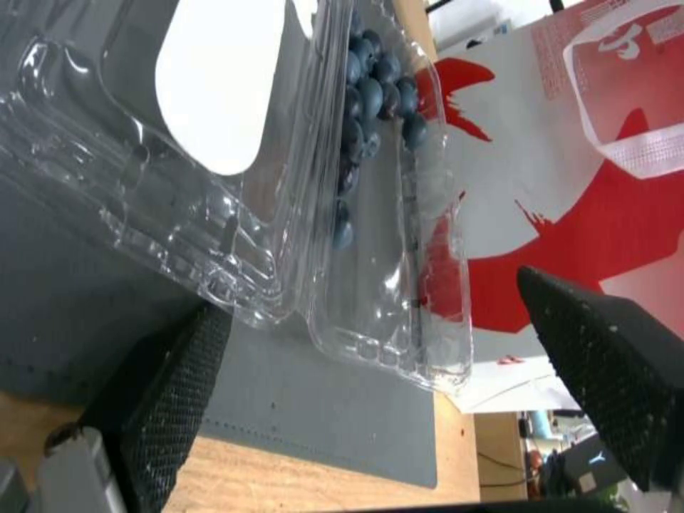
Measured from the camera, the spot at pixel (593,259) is 271 mm away.
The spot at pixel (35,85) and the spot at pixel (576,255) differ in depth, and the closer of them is the spot at pixel (35,85).
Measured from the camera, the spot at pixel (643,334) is 76 mm away.
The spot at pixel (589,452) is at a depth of 1429 mm.
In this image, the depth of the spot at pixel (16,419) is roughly 71 mm.
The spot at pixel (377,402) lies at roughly 221 mm from the camera.
